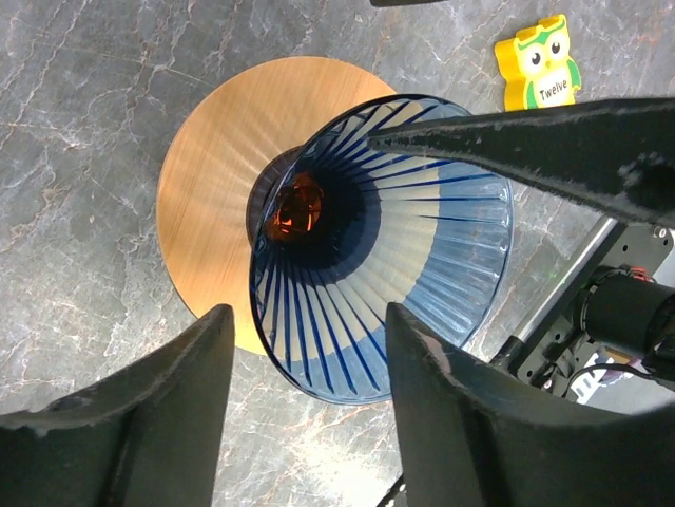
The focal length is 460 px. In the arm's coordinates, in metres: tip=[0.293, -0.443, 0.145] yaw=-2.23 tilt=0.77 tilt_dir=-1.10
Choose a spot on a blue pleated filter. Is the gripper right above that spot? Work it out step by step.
Blue pleated filter: at (404, 243)
Where the gripper would land: (286, 294)
Error right in the image ≈ 0.051 m
Error up in the image ≈ 0.016 m
Image right, in the arm's axes = (cos(yaw), sin(yaw)) = (cos(-2.23), sin(-2.23)) = (-0.612, -0.790)
Image up, in the arm's axes = (-sin(yaw), cos(yaw)) = (0.790, -0.612)
Move = error right × image right + error up × image up = 0.051 × (-0.612, -0.790) + 0.016 × (0.790, -0.612) = (-0.019, -0.050) m
New position = tip + move = (0.293, -0.443) + (-0.019, -0.050) = (0.274, -0.493) m
Distance to move = √((-0.019)² + (-0.050)²) = 0.053 m
Lined up (within 0.02 m)? 0.053 ≥ 0.02, so no
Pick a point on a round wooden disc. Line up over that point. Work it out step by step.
Round wooden disc: at (258, 116)
Where the gripper would land: (286, 294)
Error right in the image ≈ -0.005 m
Error up in the image ≈ 0.064 m
Image right, in the arm's axes = (cos(yaw), sin(yaw)) = (cos(-2.23), sin(-2.23)) = (-0.612, -0.790)
Image up, in the arm's axes = (-sin(yaw), cos(yaw)) = (0.790, -0.612)
Move = error right × image right + error up × image up = -0.005 × (-0.612, -0.790) + 0.064 × (0.790, -0.612) = (0.054, -0.035) m
New position = tip + move = (0.293, -0.443) + (0.054, -0.035) = (0.347, -0.478) m
Distance to move = √(0.054² + (-0.035)²) = 0.064 m
Lined up to begin with (within 0.02 m)? 0.064 ≥ 0.02, so no
